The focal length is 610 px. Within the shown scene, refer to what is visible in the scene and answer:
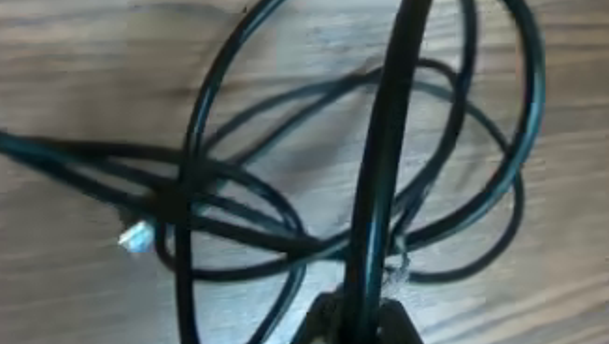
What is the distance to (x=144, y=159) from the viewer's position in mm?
264

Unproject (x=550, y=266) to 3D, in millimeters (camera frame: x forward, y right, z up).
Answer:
(298, 123, -47)

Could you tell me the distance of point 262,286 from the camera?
286mm

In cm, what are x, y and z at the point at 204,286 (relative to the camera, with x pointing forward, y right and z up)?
(28.3, -4.4, -5.1)

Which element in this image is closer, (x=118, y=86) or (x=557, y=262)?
(x=118, y=86)

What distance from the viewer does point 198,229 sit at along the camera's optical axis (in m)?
0.275

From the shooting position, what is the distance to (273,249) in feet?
0.921

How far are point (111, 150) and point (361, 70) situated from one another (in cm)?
11.0

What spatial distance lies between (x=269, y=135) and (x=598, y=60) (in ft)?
0.515

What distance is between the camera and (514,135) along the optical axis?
27.6cm

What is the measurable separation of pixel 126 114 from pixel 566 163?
7.97 inches

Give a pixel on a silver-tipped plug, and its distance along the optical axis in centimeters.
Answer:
(133,234), 27.3 centimeters

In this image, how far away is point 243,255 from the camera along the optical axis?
0.920 ft

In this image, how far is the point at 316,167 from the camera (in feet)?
0.892

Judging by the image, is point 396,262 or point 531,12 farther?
point 396,262

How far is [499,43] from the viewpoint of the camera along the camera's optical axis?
0.863 feet

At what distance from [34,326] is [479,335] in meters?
0.205
